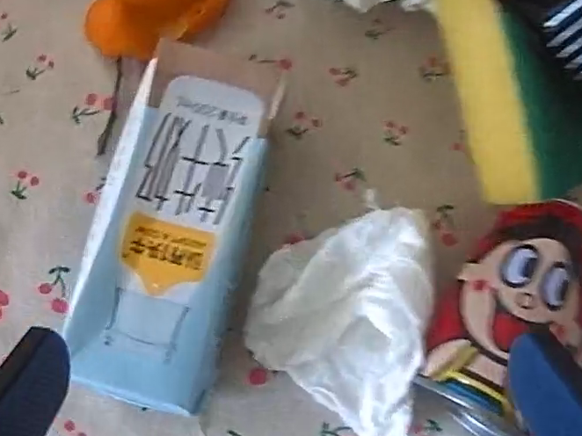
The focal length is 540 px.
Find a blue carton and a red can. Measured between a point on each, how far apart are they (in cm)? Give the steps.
Blue carton: pixel (170, 237), depth ≈ 16.0 cm
Red can: pixel (522, 299), depth ≈ 16.0 cm
Offset in the image plane ≈ 11.3 cm
Depth offset = 16.0 − 16.0 = 0.0 cm
Total distance = √(offset in the image plane² + depth offset²) = √(11.3² + 0.0²) = 11.3 cm
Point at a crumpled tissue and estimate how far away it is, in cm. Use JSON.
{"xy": [355, 316], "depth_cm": 17.6}
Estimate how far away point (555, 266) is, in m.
0.164
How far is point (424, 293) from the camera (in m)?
0.171
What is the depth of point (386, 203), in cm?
21.4
